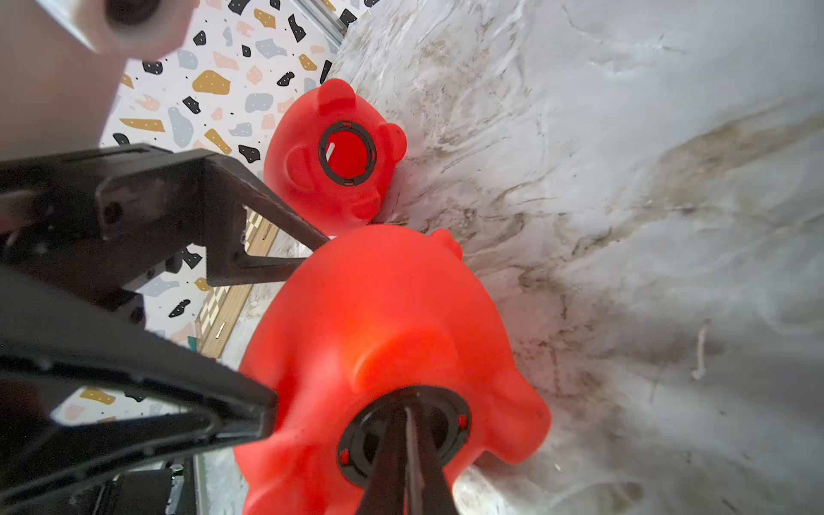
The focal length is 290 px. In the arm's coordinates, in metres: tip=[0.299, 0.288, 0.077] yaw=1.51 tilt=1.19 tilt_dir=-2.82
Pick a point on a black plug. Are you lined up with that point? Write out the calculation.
Black plug: pixel (451, 428)
Where the gripper would land if lowered straight down: (408, 420)
Error right in the picture: about 0.012 m
Error up in the picture: about -0.002 m
Picture right, in the arm's axes = (cos(yaw), sin(yaw)) = (cos(1.51), sin(1.51)) = (0.061, 0.998)
Picture up, in the arm's axes = (-sin(yaw), cos(yaw)) = (-0.998, 0.061)
Move = error right * picture right + error up * picture up = 0.012 * (0.061, 0.998) + (-0.002) * (-0.998, 0.061) = (0.003, 0.012) m
New position = tip + move = (0.299, 0.288) + (0.003, 0.012) = (0.302, 0.300) m
Length of the move = sqrt(0.003^2 + 0.012^2) = 0.012 m
Lined up (within 0.02 m)? 0.012 < 0.02, so yes
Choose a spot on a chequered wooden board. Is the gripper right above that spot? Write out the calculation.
Chequered wooden board: pixel (231, 308)
Where the gripper would land if lowered straight down: (408, 420)
Error right in the picture: about -0.405 m
Error up in the picture: about 0.164 m
Picture right, in the arm's axes = (cos(yaw), sin(yaw)) = (cos(1.51), sin(1.51)) = (0.061, 0.998)
Picture up, in the arm's axes = (-sin(yaw), cos(yaw)) = (-0.998, 0.061)
Move = error right * picture right + error up * picture up = -0.405 * (0.061, 0.998) + 0.164 * (-0.998, 0.061) = (-0.188, -0.394) m
New position = tip + move = (0.299, 0.288) + (-0.188, -0.394) = (0.111, -0.106) m
Length of the move = sqrt((-0.188)^2 + (-0.394)^2) = 0.437 m
Lined up (within 0.02 m)? 0.437 >= 0.02, so no
